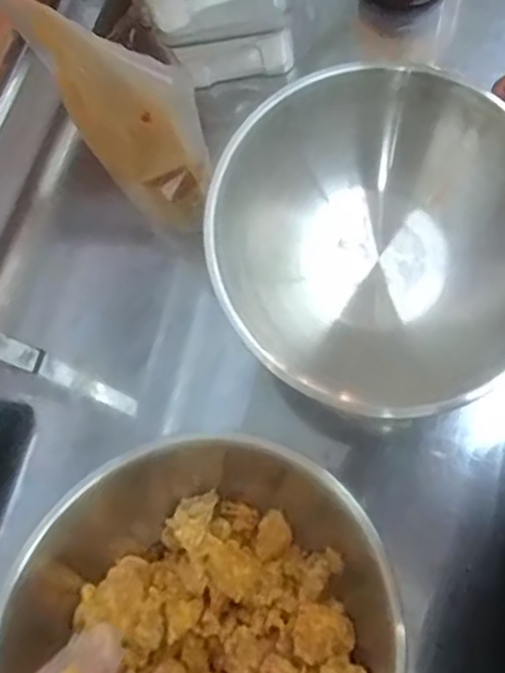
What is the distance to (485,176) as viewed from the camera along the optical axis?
0.40 metres

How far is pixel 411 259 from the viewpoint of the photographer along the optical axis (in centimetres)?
42.8

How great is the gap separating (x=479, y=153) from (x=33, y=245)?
1.847 feet

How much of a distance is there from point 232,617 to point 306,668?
53mm

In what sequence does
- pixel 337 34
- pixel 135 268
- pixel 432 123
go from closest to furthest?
1. pixel 432 123
2. pixel 337 34
3. pixel 135 268

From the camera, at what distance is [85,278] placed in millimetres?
822

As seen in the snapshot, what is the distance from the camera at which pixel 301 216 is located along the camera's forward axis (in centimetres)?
42.8

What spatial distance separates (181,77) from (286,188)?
130 millimetres

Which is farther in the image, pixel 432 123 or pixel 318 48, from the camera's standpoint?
pixel 318 48

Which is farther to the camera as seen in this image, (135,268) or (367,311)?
(135,268)

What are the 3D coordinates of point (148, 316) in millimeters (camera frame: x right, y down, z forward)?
(-120, -31, 841)

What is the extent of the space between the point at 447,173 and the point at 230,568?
0.26 metres

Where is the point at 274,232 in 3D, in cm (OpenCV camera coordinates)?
(1.4, -6.6, 42.3)

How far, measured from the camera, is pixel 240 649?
0.41 metres

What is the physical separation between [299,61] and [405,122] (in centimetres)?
41.0

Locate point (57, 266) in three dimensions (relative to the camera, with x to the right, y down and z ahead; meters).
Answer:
(-0.218, -0.087, 0.814)

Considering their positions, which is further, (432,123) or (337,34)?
(337,34)

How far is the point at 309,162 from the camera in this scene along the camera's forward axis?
41.3 cm

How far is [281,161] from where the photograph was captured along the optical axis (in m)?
0.42

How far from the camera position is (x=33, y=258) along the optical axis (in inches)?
31.84

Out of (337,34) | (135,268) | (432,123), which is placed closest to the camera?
(432,123)

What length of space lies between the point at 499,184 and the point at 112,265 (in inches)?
20.64

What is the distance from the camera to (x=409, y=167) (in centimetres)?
41.4
